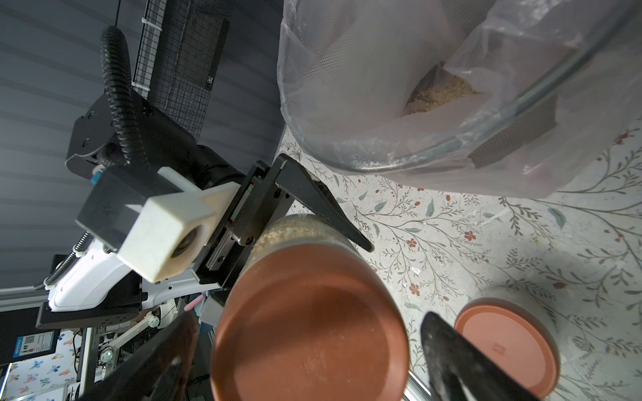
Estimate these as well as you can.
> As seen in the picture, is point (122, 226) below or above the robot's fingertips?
above
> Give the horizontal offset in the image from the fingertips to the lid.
left by 0.001 meters
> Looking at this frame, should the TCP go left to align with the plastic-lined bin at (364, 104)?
no
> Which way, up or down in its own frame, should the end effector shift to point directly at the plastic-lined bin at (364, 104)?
up
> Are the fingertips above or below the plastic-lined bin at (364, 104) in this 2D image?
below
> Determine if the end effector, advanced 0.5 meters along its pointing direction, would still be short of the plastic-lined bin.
no
